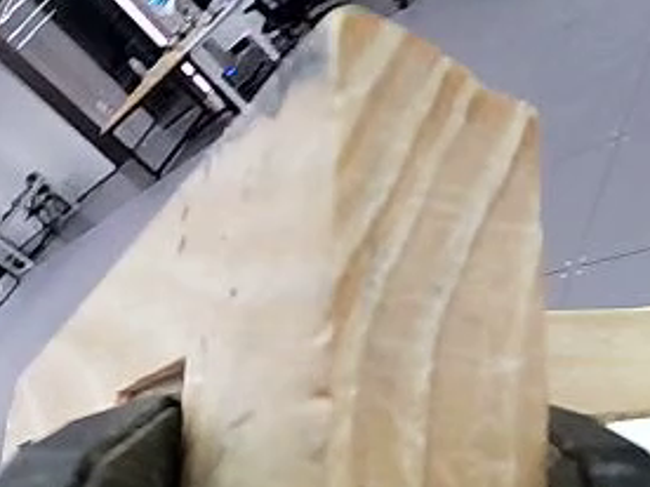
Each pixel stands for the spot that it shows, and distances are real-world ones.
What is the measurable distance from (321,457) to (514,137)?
49 mm

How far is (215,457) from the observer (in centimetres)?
8.5

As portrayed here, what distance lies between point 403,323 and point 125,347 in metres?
0.065

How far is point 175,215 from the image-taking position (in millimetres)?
123

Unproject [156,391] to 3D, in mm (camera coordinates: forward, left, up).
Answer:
(110, 26, -23)

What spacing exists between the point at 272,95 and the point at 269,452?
1.94 inches

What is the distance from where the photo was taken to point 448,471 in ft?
0.240

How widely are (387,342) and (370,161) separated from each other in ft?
0.071

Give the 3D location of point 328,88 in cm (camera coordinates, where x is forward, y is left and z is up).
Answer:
(8.8, 0.0, 1.8)

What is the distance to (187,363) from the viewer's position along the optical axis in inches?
3.80

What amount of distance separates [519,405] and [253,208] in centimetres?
4.3

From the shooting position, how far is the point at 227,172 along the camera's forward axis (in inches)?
4.17

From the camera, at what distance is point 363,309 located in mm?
76

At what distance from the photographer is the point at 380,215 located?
0.081 m

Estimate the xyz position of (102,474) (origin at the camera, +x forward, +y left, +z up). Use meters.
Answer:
(0.070, 0.022, -0.023)

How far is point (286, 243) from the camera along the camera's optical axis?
0.283 feet

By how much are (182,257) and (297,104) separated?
0.111ft

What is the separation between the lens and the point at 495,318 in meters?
0.082
